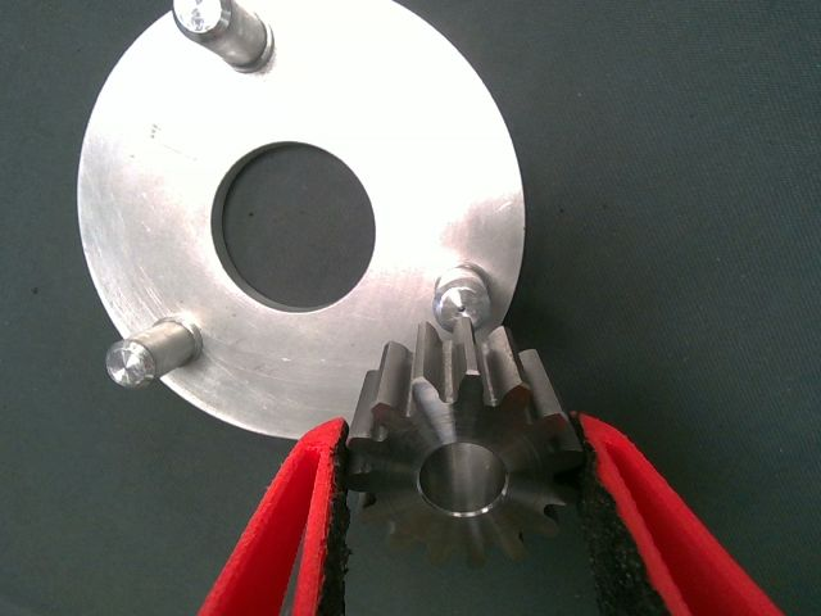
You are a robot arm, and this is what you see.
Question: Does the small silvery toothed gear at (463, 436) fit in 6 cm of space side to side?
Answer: yes

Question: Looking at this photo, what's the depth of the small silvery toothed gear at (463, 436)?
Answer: 8.3 cm

